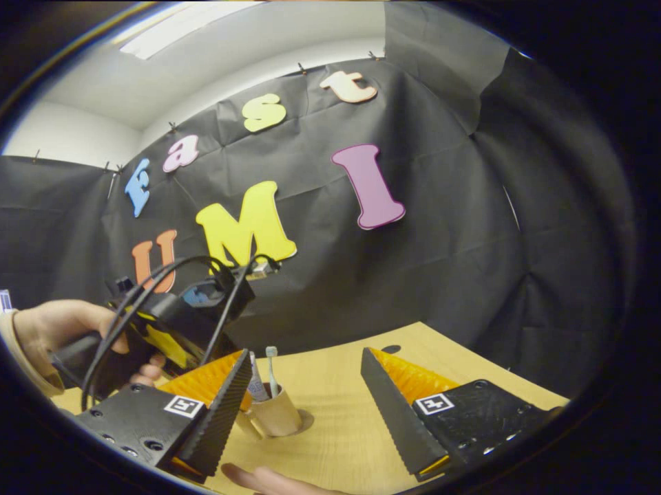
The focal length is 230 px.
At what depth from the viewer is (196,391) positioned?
7.0 centimetres

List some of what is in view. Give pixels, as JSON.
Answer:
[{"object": "coaster", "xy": [306, 420]}]

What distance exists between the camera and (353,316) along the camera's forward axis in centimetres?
64.3

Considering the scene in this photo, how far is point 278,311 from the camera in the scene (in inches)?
26.05

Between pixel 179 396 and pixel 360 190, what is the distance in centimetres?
64.8

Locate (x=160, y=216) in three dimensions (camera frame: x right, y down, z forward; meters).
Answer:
(-0.803, -0.179, 0.813)

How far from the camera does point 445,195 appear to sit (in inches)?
23.24

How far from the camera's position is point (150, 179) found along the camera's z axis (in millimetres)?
869

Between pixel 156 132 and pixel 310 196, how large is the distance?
4.820 ft

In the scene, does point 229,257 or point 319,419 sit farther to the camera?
point 229,257

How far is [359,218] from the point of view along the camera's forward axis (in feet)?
2.069

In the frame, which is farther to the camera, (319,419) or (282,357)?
(282,357)

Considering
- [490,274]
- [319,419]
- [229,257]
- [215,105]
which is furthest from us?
[215,105]

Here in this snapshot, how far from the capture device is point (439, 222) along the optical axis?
0.594 meters

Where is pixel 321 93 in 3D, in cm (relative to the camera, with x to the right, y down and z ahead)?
(-1.7, -77.1, 74.8)

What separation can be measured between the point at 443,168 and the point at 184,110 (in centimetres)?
161.5

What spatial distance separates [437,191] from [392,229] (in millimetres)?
203

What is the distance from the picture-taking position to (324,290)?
0.653 m
